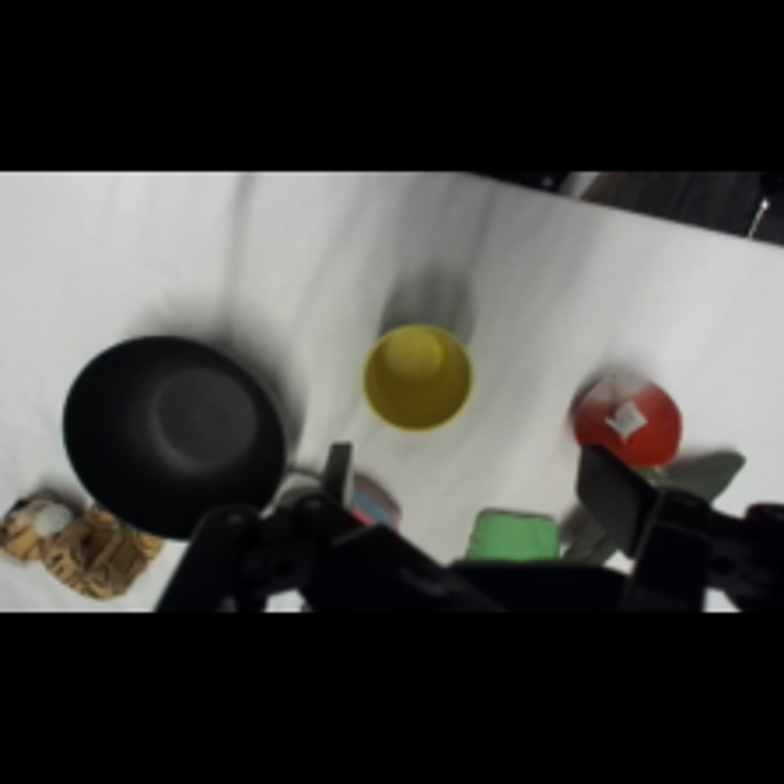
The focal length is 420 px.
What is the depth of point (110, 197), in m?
0.34
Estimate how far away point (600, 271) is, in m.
0.36
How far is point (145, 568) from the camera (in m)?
0.42
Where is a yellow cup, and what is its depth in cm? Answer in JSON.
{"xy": [418, 379], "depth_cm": 37.7}
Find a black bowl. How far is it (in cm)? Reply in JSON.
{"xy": [176, 432], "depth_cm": 39.3}
